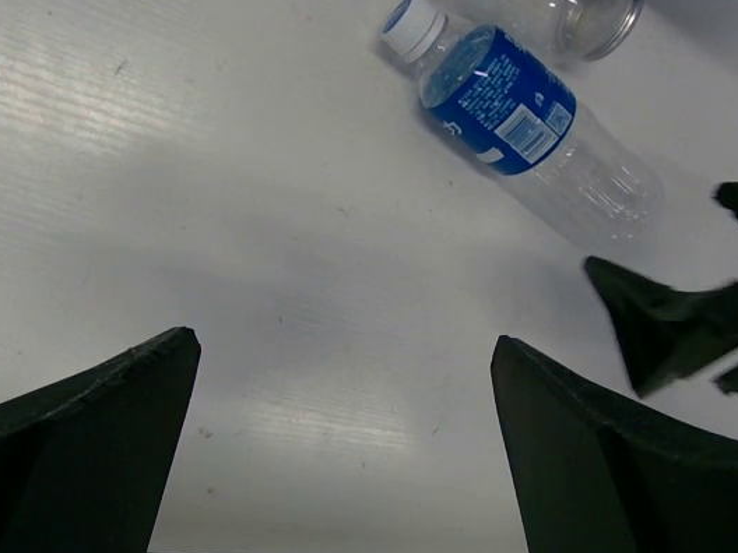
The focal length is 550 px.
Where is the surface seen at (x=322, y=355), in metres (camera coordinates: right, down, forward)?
(-0.030, 0.051, 0.352)

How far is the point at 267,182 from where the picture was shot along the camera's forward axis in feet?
1.037

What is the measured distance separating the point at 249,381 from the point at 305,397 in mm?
39

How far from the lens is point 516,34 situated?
1.136 feet

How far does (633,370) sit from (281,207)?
0.689 ft

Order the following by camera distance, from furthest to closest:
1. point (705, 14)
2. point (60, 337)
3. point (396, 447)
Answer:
1. point (705, 14)
2. point (396, 447)
3. point (60, 337)

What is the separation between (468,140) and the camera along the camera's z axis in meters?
0.321

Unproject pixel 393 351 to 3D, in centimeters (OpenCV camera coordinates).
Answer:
(1.6, 5.0, 37.1)

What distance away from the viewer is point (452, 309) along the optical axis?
383mm

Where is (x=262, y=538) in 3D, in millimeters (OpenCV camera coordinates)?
(-71, 175, 362)

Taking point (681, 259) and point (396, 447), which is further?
point (681, 259)

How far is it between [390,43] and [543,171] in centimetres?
11.6

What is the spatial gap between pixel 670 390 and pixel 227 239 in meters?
0.412

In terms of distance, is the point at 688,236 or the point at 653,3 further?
the point at 688,236

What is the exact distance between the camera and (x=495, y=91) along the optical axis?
11.59 inches

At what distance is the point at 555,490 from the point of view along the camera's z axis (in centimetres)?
10.1

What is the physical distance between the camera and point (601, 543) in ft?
0.267

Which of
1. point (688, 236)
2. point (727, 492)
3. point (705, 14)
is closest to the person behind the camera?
point (727, 492)

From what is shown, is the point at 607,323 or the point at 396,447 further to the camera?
the point at 607,323

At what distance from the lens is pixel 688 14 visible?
41.1cm

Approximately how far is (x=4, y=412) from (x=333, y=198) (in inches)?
10.21

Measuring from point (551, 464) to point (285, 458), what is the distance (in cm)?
28.2

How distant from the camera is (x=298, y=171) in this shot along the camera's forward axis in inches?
12.66
